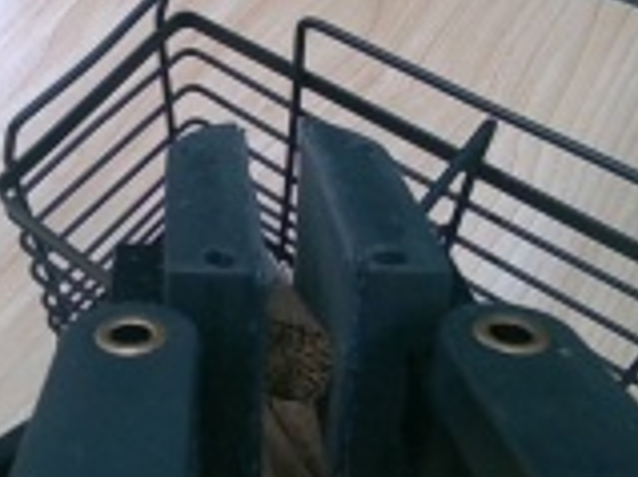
Operator: What's the spatial distance between the point at 222,270 and the brown wooden handle near 298,366? Answer in a sentence.
Robot: The distance from the point at 222,270 to the brown wooden handle near 298,366 is 1.8 cm.
Operator: camera distance: the point at 499,38 less than the point at 419,246? Return a boolean.
Robot: False
Operator: Work out how far the brown wooden handle near 298,366 is from the camera's viewpoint. Answer in a sentence.
Robot: The camera sees the brown wooden handle near 298,366 at a depth of 9.0 cm.
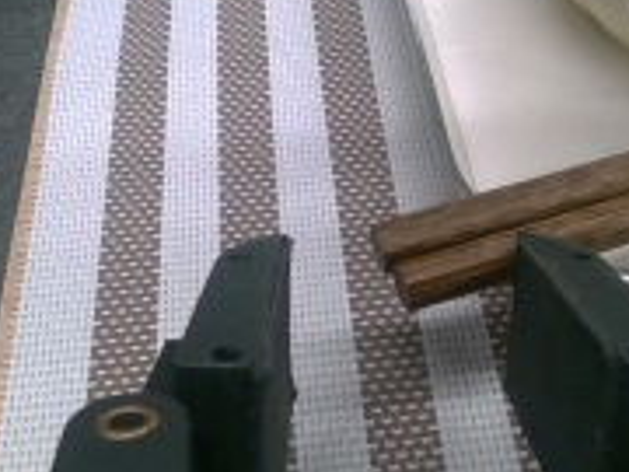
Operator: What's the spatial distance between the point at 379,54 and the point at 302,141? Answer in a sentence.
Robot: The distance from the point at 379,54 to the point at 302,141 is 3.1 cm.
Operator: camera distance: the point at 110,215 less than the point at 414,463? Return a boolean.
Robot: False
Operator: Work out how far the point at 379,54 is from the camera's viewpoint. Answer in a sentence.
Robot: The camera sees the point at 379,54 at a depth of 17.0 cm.
